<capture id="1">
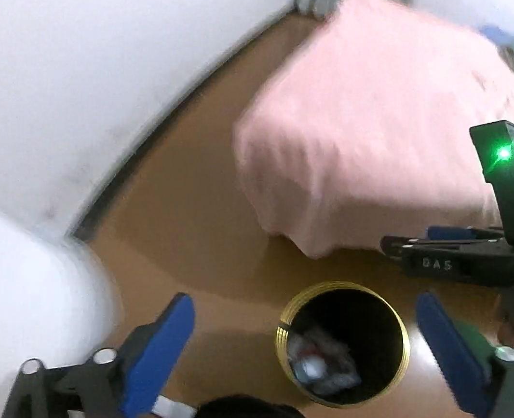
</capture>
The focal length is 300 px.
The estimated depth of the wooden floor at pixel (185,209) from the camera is 0.964 m.
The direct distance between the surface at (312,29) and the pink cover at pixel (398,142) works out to 2.127 m.
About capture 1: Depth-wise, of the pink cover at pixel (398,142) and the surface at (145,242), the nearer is the pink cover at pixel (398,142).
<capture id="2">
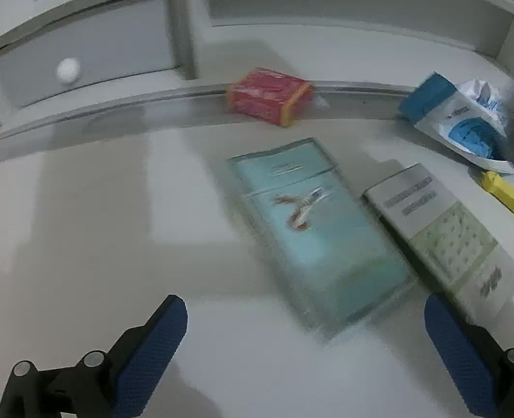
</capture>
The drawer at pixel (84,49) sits 0.214 m from the camera.
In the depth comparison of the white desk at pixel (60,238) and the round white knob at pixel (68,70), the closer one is the white desk.
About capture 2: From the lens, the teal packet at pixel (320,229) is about 0.139 m away.
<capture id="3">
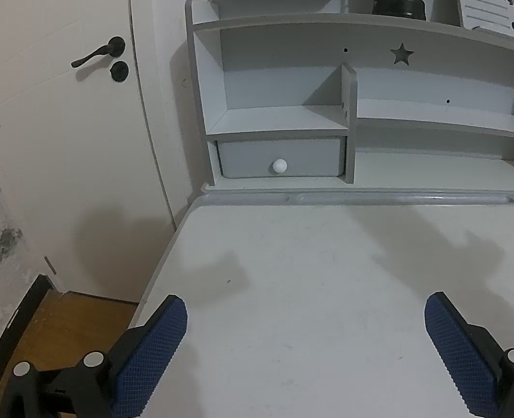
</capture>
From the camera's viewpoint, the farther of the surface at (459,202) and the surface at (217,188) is the surface at (217,188).
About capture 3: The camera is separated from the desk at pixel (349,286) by 0.320 m.
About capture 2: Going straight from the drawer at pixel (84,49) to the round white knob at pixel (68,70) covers 0.024 m.
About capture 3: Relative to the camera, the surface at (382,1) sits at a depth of 0.356 m.
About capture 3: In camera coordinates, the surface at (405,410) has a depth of 0.188 m.
